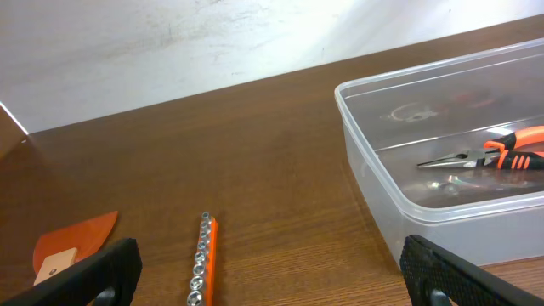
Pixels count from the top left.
Please find the distance between the pliers @ (497, 154) and the gripper's fingertips. Roughly is fine. Write numbers in words.
=> thirty-one centimetres
Is the container @ (423, 111) less than 20 centimetres from where the fingers end?
=> nope
